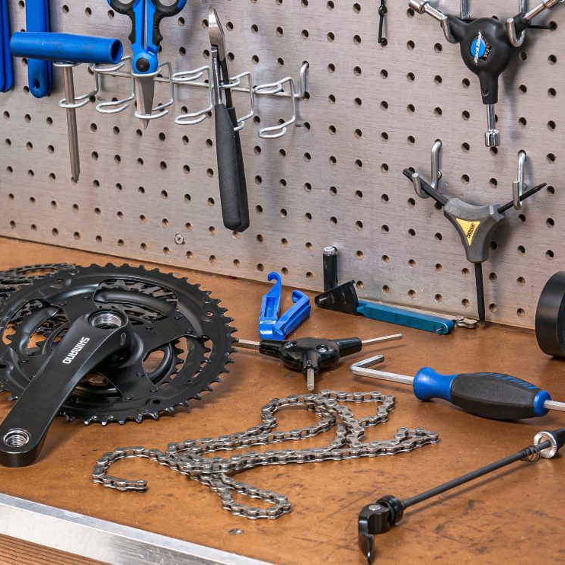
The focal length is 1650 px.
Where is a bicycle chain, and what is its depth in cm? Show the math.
Pixel: (267, 437)
Opposite edges: (94, 481), (437, 434)
Size in the image = √((437 - 94)² + (481 - 434)²) = 346 px
True size ≈ 25.0 cm
Depth = focal length · true size / size in the image = 1650 · 25.0 / 346 = 119.2 cm
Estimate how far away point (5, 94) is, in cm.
156.4
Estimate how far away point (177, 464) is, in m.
1.174
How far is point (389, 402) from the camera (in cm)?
125.2
